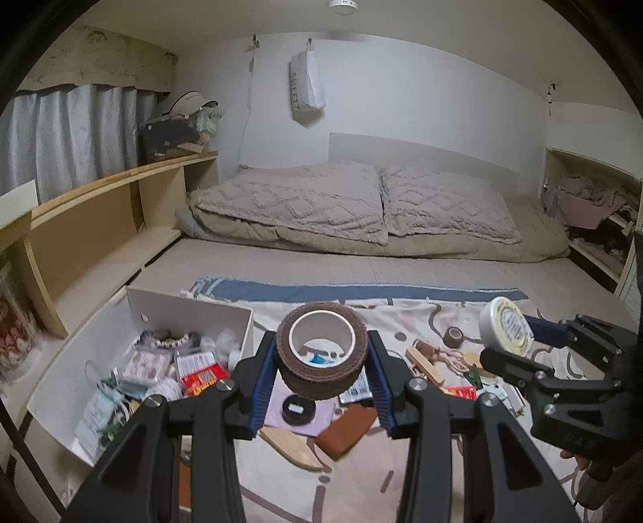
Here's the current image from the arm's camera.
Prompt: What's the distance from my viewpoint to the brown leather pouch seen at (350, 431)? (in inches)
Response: 11.3 in.

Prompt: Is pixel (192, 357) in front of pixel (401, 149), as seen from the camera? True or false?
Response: True.

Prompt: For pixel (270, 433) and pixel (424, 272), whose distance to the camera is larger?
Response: Pixel (424, 272).

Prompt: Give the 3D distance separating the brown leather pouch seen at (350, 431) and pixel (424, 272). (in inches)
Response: 23.0 in.

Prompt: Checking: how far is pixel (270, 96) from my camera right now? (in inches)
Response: 36.2 in.

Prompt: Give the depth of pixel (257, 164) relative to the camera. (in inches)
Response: 42.8 in.

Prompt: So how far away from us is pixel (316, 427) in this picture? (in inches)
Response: 11.8 in.

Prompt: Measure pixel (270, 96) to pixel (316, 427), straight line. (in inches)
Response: 48.8 in.

